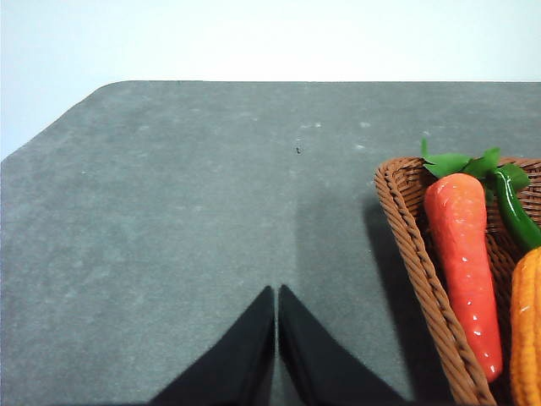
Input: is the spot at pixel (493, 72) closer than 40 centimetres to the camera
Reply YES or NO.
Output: NO
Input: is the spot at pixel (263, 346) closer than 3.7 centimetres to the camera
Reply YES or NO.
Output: NO
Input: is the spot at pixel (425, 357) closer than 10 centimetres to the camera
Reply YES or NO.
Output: NO
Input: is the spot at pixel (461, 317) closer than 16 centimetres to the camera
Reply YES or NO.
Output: NO
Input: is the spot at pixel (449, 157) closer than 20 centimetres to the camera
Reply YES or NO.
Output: NO
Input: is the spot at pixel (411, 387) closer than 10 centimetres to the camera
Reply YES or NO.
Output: NO
